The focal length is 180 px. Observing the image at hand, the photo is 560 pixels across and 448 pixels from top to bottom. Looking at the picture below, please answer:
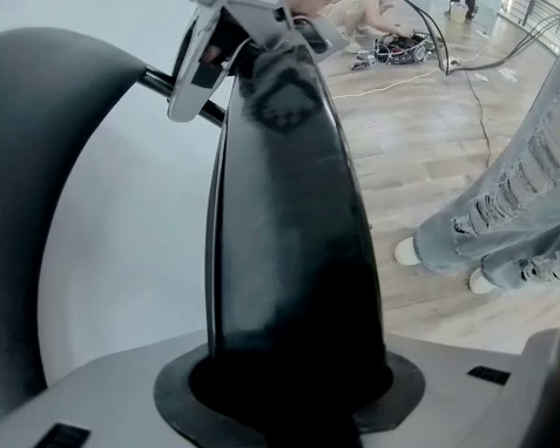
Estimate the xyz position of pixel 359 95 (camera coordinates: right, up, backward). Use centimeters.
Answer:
(48.4, 81.2, -92.0)

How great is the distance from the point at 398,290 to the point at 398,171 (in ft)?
1.797

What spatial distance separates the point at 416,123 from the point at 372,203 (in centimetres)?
56.8

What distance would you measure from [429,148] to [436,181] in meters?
0.193

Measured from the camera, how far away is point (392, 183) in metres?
0.734

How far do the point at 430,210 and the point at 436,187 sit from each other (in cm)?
12.9

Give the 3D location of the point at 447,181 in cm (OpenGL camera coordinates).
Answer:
(79.6, 22.0, -64.0)

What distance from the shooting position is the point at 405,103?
31.74 inches

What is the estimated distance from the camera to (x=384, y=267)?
658mm

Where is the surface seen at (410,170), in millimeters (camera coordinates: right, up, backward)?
(620, 267, -717)

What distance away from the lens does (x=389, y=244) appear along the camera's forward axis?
2.217ft

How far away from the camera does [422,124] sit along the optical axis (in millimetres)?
745

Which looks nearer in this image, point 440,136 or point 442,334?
point 442,334

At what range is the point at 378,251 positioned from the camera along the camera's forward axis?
2.246 feet

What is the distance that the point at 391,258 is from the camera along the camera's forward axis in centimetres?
65.7

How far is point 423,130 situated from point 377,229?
2.083 ft

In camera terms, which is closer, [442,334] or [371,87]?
[442,334]

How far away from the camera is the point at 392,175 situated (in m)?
0.743

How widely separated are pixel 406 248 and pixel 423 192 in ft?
0.944

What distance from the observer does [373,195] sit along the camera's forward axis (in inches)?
29.62
